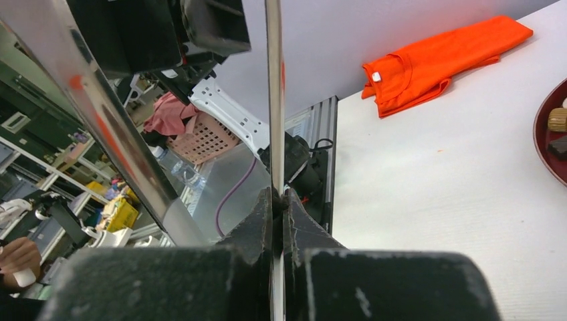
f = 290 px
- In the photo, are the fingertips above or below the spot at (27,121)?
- The fingertips appear below the spot at (27,121) in the photo.
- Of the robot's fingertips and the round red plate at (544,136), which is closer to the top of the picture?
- The round red plate at (544,136) is closer to the top edge than the robot's fingertips.
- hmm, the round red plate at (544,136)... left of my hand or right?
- The round red plate at (544,136)? right.
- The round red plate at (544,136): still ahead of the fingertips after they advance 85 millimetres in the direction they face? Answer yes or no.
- Yes.
